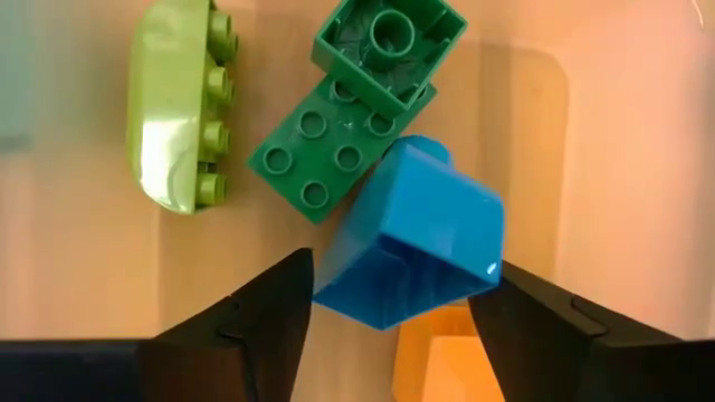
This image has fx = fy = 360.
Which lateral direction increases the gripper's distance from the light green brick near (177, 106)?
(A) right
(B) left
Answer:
(A) right
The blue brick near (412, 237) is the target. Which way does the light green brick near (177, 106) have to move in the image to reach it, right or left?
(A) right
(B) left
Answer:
(A) right
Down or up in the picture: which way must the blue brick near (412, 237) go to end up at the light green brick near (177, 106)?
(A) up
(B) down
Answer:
(A) up
